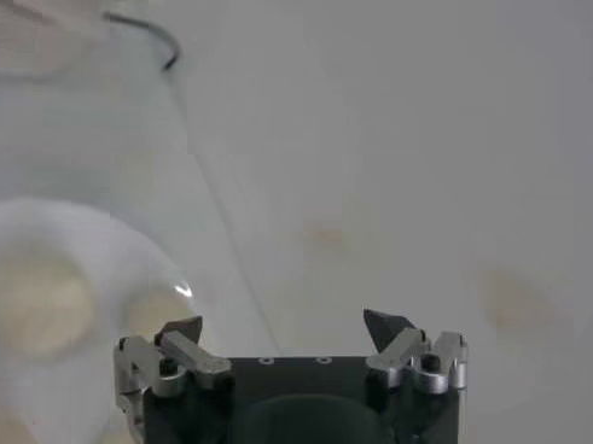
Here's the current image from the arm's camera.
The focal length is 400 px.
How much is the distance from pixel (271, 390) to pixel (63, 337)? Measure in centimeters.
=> Approximately 25.4 cm.
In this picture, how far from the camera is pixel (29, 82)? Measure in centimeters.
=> Approximately 39.0 cm.
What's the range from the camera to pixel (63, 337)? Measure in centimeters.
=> Approximately 31.6 cm.
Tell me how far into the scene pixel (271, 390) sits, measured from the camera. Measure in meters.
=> Approximately 0.147 m.
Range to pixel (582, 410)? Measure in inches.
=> Approximately 17.1 in.
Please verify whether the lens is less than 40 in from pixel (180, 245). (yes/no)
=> Yes.
